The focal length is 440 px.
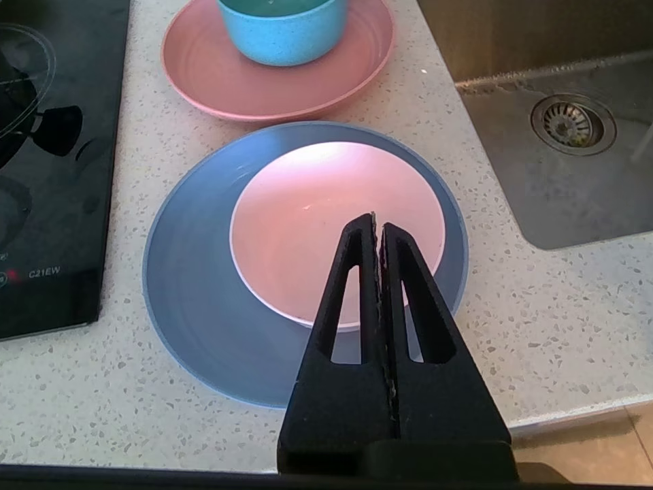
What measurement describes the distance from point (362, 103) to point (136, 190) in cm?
19.2

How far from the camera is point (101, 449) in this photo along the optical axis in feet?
0.793

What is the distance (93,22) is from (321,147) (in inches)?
12.17

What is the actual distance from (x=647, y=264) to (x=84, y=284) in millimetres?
372

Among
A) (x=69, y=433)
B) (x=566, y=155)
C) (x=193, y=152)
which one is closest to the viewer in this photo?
(x=69, y=433)

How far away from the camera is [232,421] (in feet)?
0.806

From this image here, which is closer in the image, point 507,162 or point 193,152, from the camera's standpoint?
point 193,152

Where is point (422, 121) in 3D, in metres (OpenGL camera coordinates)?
(0.076, 0.098, -0.351)

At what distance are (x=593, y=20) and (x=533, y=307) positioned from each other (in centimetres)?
54.3

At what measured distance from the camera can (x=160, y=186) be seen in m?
0.330

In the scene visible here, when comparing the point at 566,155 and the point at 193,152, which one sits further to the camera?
the point at 566,155

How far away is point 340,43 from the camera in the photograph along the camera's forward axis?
38.7cm

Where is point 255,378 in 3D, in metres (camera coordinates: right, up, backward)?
(-0.040, -0.075, -0.243)

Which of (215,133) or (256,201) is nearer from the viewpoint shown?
(256,201)

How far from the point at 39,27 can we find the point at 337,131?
33.3 centimetres

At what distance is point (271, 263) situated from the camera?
275mm

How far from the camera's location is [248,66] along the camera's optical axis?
38.3 cm

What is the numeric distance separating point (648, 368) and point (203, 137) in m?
0.341

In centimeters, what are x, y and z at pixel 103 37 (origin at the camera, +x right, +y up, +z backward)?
(-21.1, 19.6, -41.3)

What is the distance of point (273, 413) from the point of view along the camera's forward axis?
0.247 meters

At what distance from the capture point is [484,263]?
28.5 cm

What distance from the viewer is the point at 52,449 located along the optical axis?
0.243 metres

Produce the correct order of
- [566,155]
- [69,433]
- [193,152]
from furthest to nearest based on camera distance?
[566,155]
[193,152]
[69,433]
